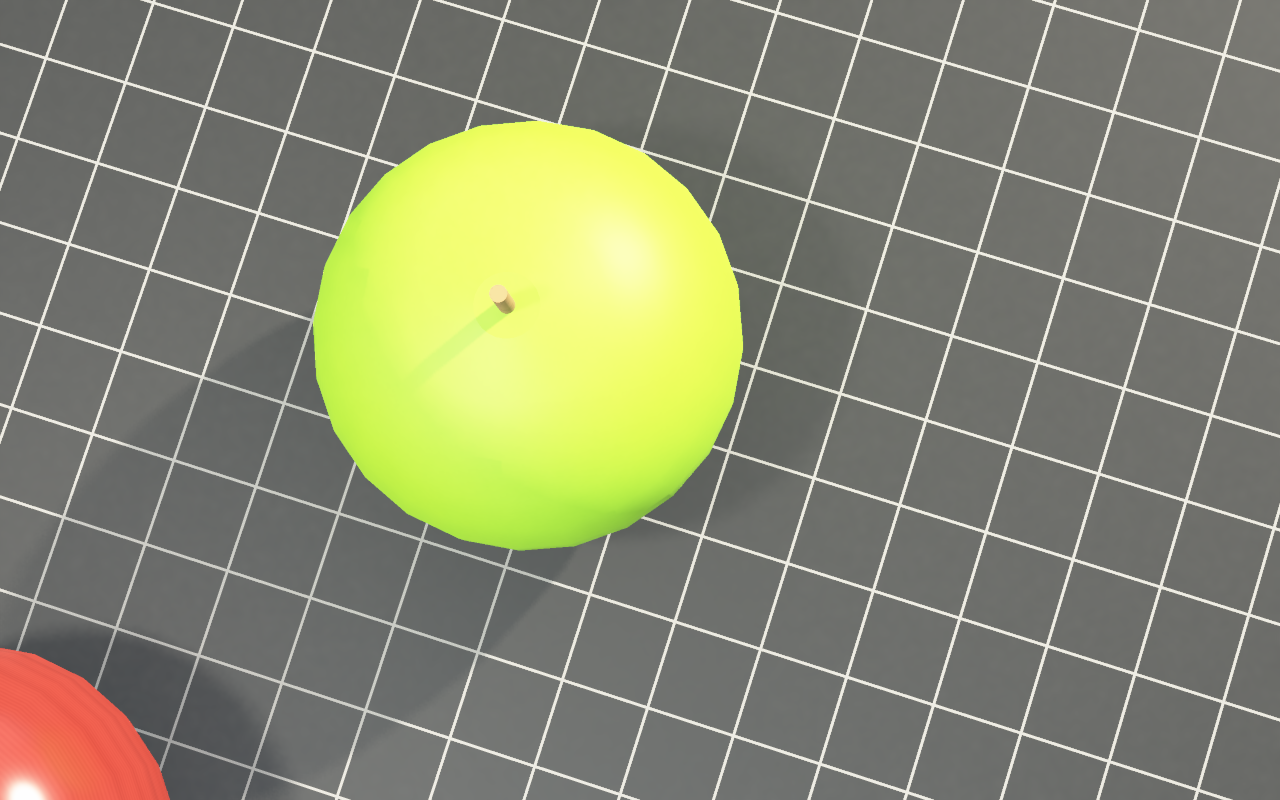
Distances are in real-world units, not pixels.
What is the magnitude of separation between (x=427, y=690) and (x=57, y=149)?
0.374 feet

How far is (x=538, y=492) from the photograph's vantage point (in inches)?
11.90

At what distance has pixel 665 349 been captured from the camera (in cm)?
30.0

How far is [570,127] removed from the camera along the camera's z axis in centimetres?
31.6

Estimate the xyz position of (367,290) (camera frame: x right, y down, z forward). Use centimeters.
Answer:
(-3.9, -1.6, 30.2)

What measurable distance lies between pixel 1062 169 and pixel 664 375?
0.094m

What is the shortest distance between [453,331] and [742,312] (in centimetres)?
7.4

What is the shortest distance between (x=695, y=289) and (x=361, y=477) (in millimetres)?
80

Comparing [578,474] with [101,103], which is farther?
[101,103]

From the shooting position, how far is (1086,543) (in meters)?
0.348

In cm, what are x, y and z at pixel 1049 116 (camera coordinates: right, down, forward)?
(7.0, -4.8, 35.6)

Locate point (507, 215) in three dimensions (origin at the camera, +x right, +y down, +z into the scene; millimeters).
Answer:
(-19, -26, 298)

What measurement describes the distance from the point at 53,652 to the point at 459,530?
3.38 inches

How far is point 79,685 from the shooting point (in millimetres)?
321

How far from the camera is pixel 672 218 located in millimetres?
307

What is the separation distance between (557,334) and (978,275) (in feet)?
0.299

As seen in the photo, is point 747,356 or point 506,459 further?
point 747,356

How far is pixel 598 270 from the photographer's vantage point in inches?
11.68

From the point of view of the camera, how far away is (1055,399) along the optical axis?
0.351m

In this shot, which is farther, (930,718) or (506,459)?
(930,718)

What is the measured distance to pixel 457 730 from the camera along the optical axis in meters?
0.350
